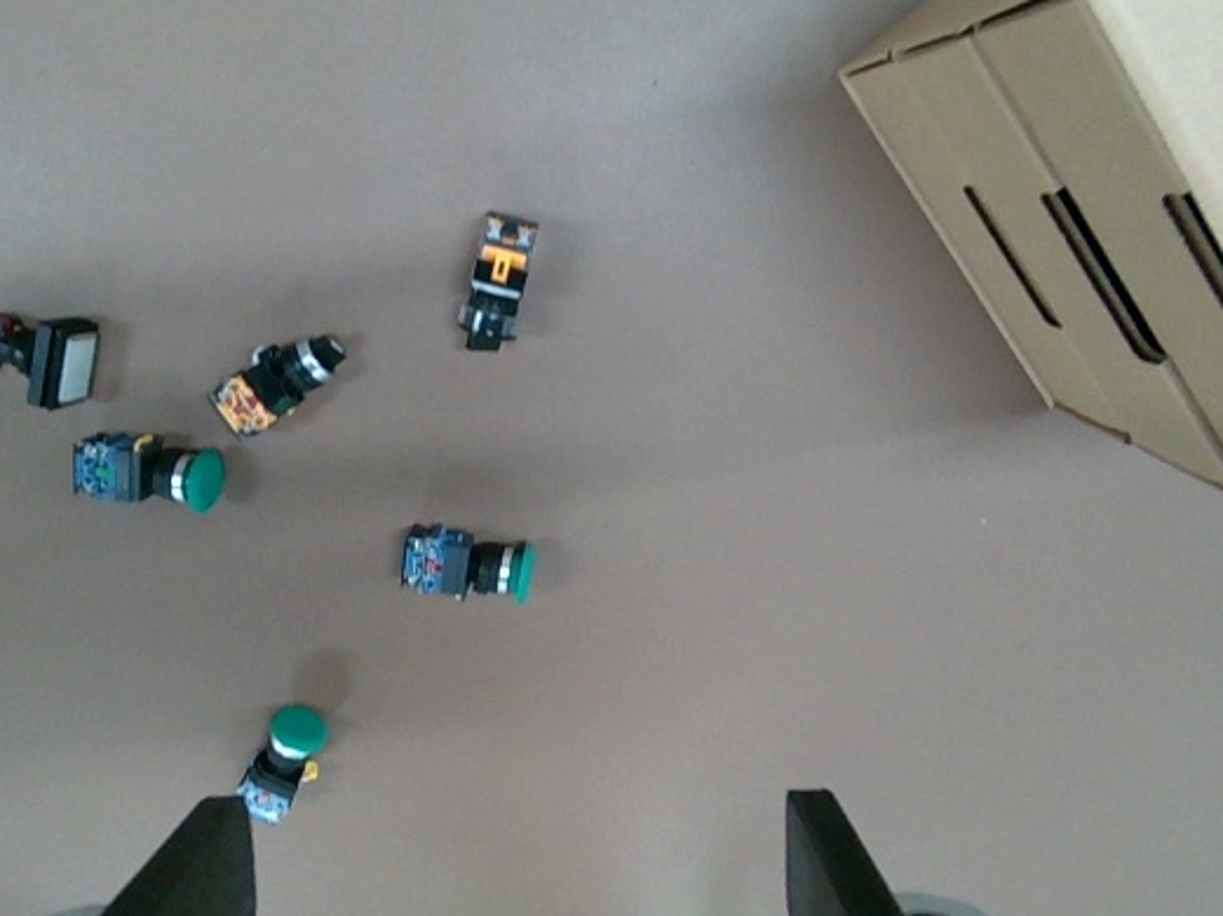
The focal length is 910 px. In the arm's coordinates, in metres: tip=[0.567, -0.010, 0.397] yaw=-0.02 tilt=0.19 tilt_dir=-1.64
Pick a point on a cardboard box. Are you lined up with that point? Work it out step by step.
Cardboard box: pixel (1069, 109)
Going straight down, the gripper lands at: (561, 372)
Error right in the image: about 0.179 m
Error up in the image: about 0.131 m
Image right, in the arm's axes = (cos(yaw), sin(yaw)) = (cos(-0.02), sin(-0.02)) = (1.000, -0.020)
Image up, in the arm's axes = (-sin(yaw), cos(yaw)) = (0.020, 1.000)
Move = error right * image right + error up * image up = 0.179 * (1.000, -0.020) + 0.131 * (0.020, 1.000) = (0.182, 0.127) m
Goal = tip + move = (0.567, -0.010) + (0.182, 0.127) = (0.749, 0.117) m
Distance to move = sqrt(0.182^2 + 0.127^2) = 0.222 m
Lined up (within 0.02 m)? 0.222 >= 0.02, so no
